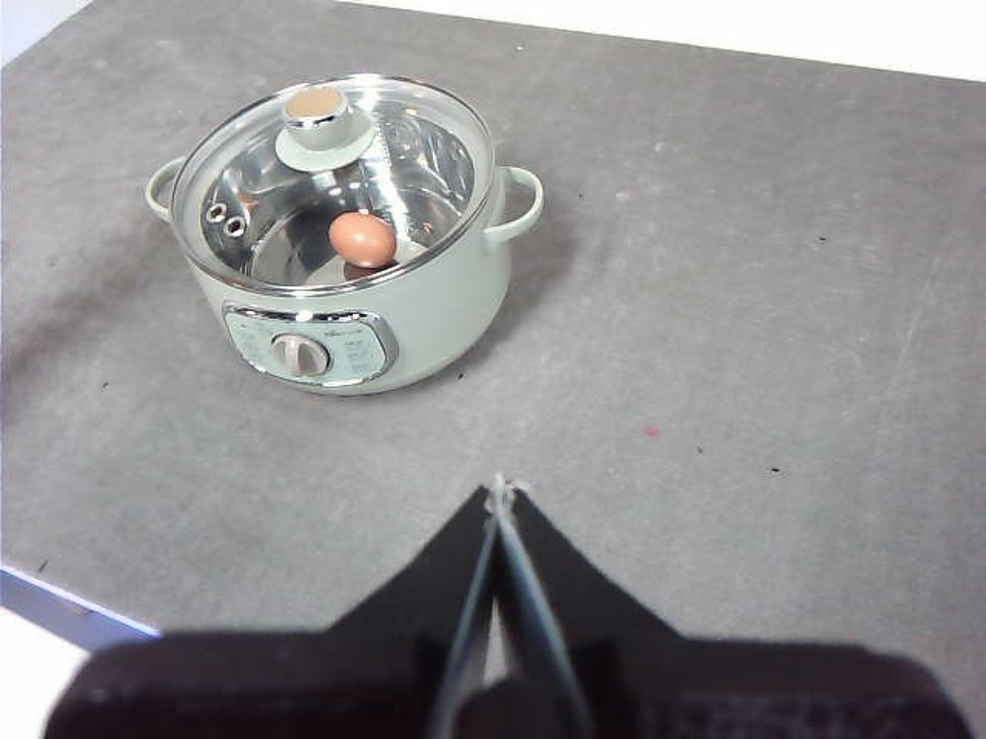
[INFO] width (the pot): 23 cm
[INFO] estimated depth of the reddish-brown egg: 52 cm
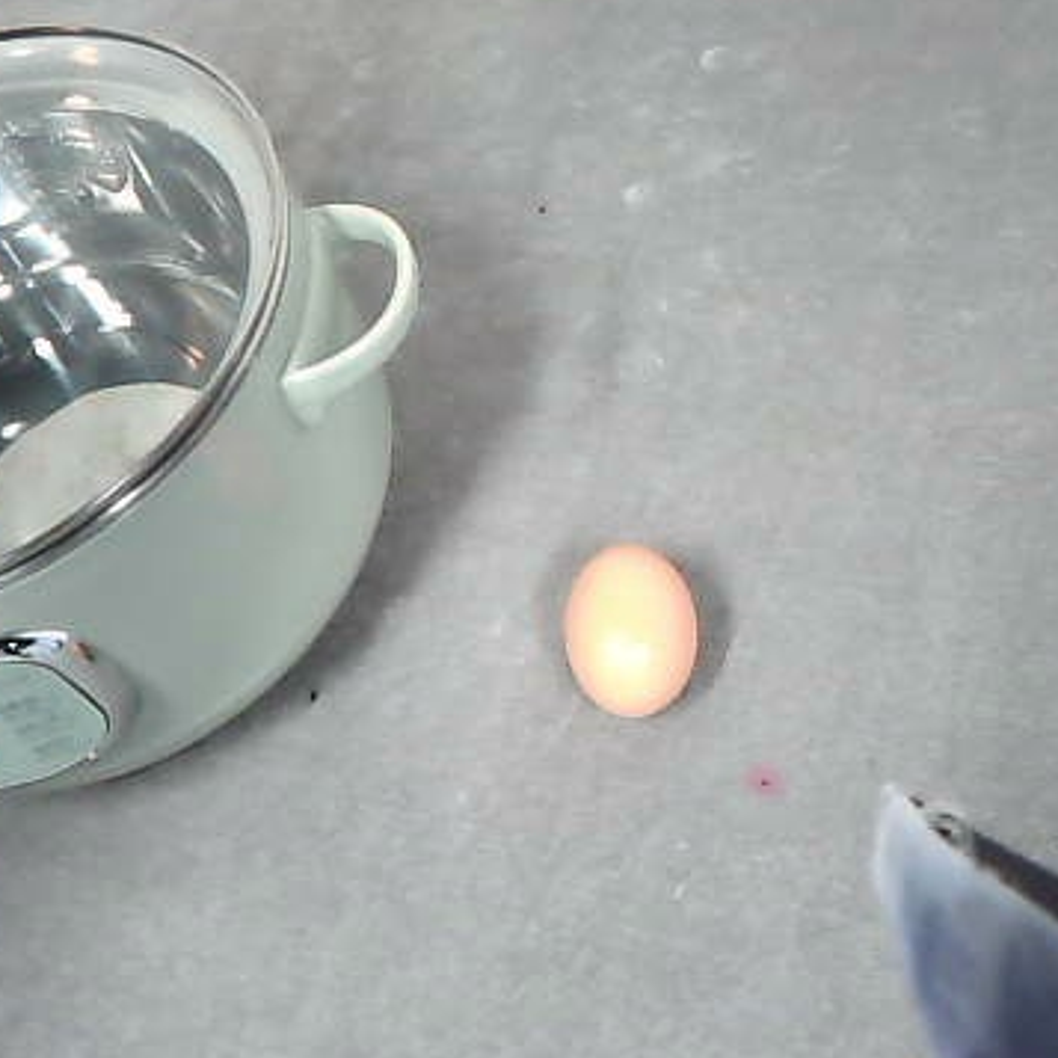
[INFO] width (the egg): 4 cm
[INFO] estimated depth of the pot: 40 cm
